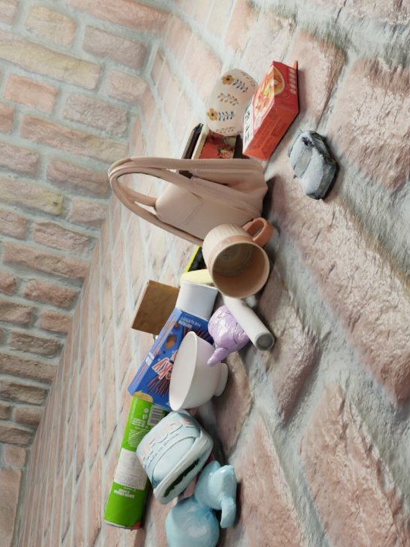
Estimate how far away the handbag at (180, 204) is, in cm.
108.8
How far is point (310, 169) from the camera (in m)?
0.864
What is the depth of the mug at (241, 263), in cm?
100.1
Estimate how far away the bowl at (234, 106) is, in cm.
118.7
